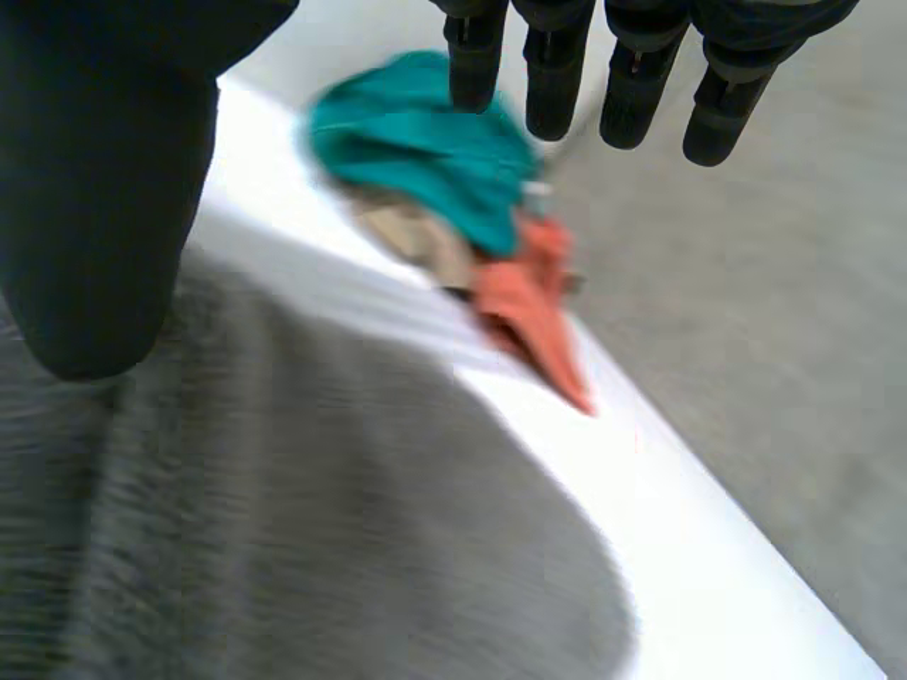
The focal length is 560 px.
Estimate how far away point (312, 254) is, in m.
0.390
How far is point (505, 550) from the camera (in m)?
0.270
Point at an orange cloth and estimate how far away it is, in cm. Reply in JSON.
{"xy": [517, 291], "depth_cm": 48.5}
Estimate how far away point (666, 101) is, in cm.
78.0
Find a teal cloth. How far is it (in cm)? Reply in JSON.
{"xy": [386, 128], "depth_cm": 50.3}
